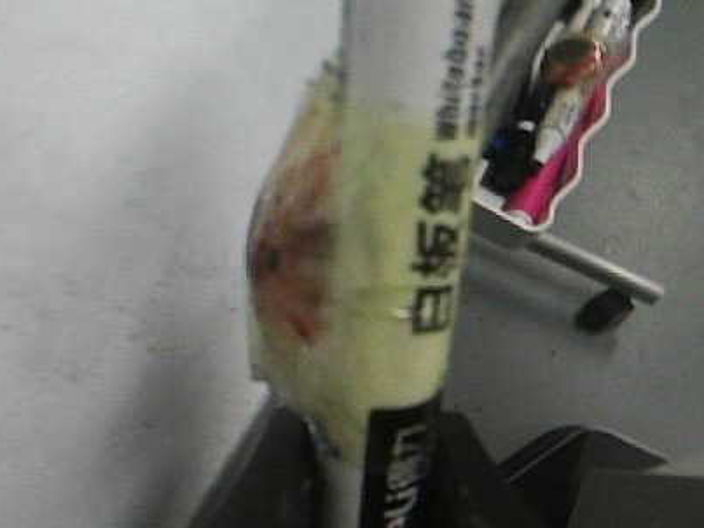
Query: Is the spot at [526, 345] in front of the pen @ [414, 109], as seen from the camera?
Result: No
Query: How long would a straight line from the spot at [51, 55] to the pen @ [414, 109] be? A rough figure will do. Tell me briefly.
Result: 8 centimeters
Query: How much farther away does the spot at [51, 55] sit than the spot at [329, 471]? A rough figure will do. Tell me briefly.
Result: The spot at [51, 55] is farther by 4 centimeters.
